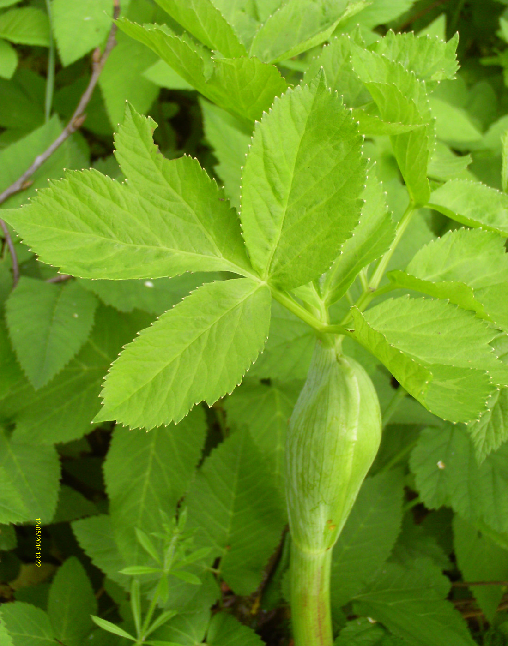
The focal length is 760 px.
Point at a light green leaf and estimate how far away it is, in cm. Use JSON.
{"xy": [301, 185], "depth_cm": 25.7}
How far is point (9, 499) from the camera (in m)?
0.321
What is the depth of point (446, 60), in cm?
28.3
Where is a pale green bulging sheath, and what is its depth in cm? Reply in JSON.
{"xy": [329, 447], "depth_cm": 27.6}
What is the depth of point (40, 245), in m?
0.248
